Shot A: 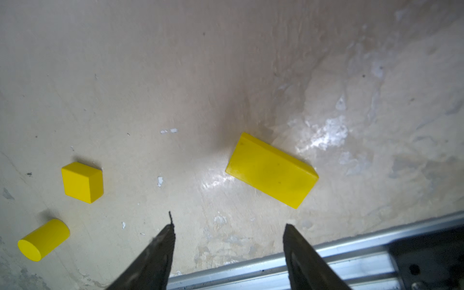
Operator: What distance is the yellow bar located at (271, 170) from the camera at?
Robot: 4.6 inches
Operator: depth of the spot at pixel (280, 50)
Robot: 4.2 inches
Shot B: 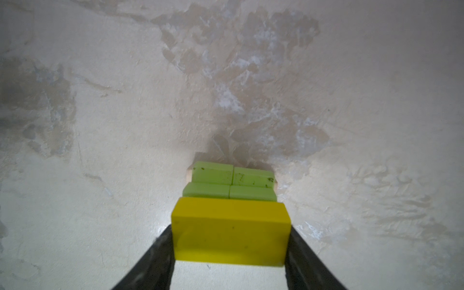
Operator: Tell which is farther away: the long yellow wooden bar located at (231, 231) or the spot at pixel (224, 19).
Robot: The spot at pixel (224, 19)
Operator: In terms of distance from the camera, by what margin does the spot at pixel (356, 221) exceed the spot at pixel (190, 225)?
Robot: 2.5 inches
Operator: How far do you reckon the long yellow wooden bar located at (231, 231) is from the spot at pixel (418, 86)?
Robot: 7.0 inches
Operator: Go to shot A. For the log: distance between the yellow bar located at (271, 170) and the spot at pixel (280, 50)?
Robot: 3.0 inches
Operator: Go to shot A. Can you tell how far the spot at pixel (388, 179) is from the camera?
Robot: 4.7 inches
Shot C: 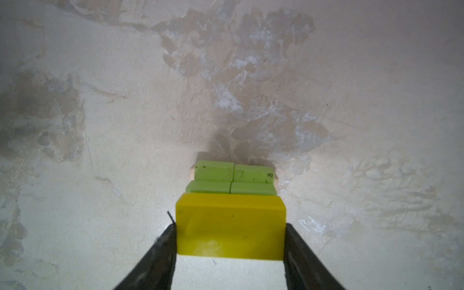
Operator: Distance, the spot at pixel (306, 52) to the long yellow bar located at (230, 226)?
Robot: 5.4 inches
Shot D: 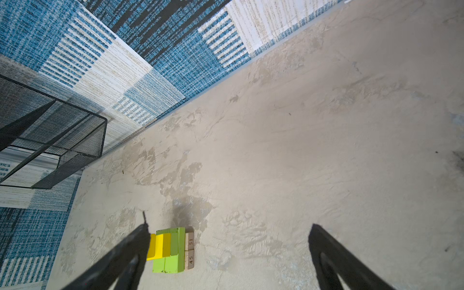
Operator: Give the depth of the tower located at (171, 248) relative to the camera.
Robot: 10.0 inches
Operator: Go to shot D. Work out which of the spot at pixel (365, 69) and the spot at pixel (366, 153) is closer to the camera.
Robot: The spot at pixel (366, 153)
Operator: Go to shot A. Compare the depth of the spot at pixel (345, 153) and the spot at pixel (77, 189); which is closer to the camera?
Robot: The spot at pixel (345, 153)
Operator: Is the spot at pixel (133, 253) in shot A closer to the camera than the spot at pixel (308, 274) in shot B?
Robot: No
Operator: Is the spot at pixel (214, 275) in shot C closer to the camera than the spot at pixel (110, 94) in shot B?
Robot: No
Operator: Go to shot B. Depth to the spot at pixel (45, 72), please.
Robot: 5.7 inches
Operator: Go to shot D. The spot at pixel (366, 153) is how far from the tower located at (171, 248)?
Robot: 11.9 inches
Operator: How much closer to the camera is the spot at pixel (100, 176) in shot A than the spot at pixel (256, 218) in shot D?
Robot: 3.2 inches
